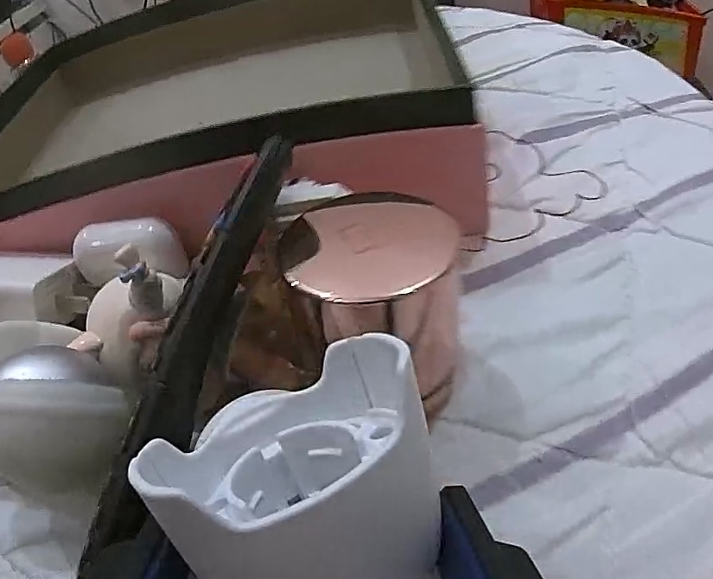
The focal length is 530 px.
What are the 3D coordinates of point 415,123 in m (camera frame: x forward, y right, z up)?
(0.163, 0.019, 0.053)

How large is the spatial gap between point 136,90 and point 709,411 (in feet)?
1.292

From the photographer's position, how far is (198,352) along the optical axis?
0.371 feet

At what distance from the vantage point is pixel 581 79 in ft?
0.858

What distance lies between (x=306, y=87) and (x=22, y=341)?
21.4 cm

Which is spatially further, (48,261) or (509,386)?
(48,261)

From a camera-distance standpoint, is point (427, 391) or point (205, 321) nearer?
point (205, 321)

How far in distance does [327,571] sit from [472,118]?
137 millimetres

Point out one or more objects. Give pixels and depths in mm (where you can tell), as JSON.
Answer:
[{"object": "pink box", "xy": [182, 179], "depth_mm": 175}, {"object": "white cup", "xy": [312, 499]}]

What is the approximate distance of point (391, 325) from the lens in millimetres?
119

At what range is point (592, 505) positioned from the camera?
0.393 feet

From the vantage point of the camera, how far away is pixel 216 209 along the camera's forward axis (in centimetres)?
18.3

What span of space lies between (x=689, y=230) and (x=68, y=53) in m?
0.420

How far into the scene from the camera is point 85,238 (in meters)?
0.177

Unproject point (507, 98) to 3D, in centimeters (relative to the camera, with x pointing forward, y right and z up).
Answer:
(25.6, 7.8, 10.0)

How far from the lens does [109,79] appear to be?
36.4cm

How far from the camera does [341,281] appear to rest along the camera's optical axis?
0.119 meters
